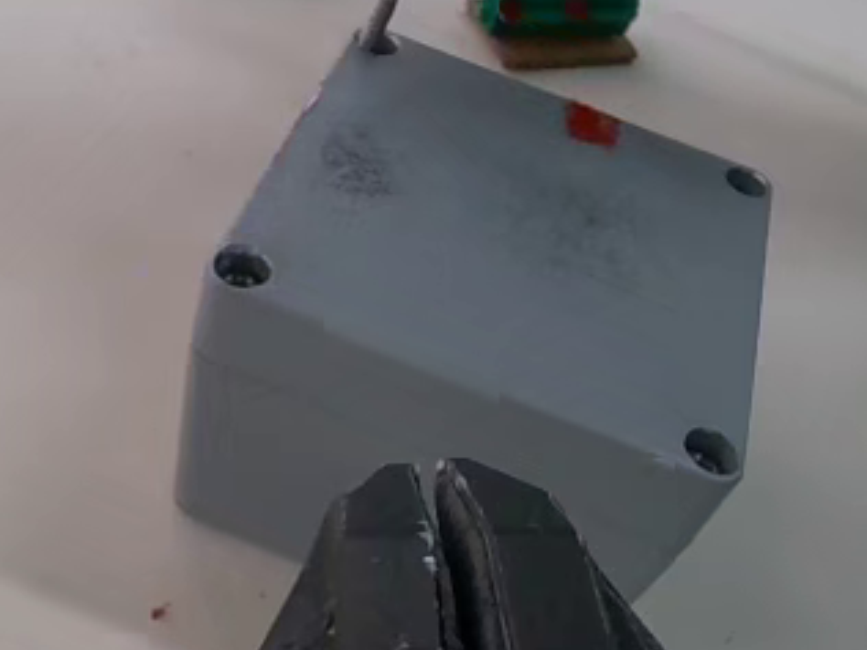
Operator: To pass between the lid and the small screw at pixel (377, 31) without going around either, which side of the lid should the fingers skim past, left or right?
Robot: left
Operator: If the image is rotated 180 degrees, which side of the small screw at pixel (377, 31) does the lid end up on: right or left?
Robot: left
